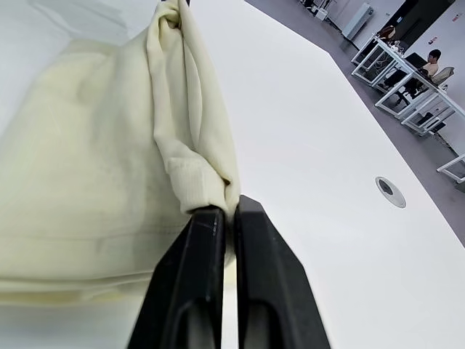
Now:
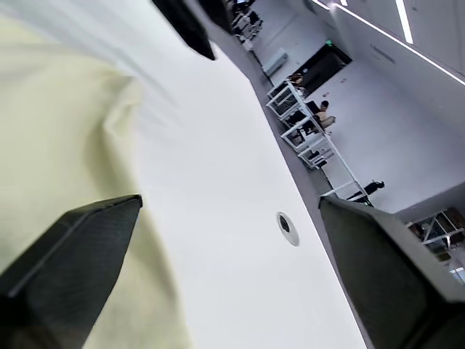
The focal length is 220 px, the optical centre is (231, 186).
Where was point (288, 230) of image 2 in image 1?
[390, 193]
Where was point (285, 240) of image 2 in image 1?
[388, 203]
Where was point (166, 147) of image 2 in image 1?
[264, 129]
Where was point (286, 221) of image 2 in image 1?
[387, 184]
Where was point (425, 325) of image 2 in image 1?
on the gripper
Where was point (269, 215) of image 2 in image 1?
[366, 179]
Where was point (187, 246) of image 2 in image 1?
[294, 198]
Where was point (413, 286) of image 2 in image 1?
on the gripper
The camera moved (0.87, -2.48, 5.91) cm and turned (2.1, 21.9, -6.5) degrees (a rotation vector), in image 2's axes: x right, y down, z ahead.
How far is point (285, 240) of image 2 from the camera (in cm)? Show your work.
Match in image 1: (388, 203)
Lens distortion: small
Without the rotation = (388, 203) rotated by (-2.1, -21.9, 6.5) degrees = (282, 218)
Shift in y = 218 - 240 = -22 px
Pixels from centre = 218 - 186 = 32 px
Depth = (focal length * move down - pixels from centre * move ahead) / shift = (220 * (-2.48) - 32 * 5.91) / (-22) = (-545.6 - 189.12) / (-22) = -734.72 / (-22) = 33.4 cm
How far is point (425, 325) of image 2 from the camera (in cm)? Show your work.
Match in image 1: it moves with the camera, so can't triangulate
Estimated depth: about 4.9 cm
